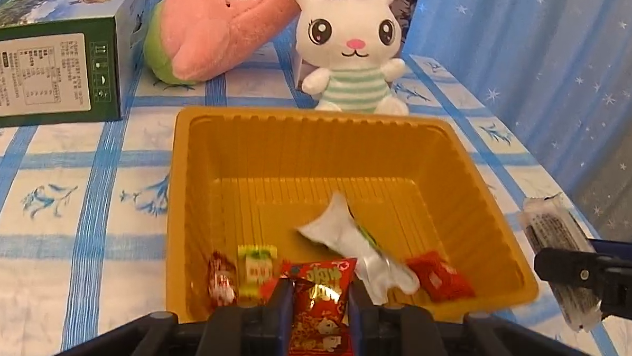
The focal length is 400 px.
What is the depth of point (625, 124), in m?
0.86
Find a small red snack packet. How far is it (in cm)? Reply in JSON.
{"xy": [440, 281], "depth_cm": 30.7}
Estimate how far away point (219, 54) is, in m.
0.42
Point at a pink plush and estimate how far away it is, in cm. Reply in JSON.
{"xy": [211, 23], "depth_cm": 42.3}
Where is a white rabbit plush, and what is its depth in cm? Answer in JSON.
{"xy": [352, 37], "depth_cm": 40.6}
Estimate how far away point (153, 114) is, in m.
0.43
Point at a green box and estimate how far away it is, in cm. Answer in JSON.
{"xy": [56, 52], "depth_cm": 32.5}
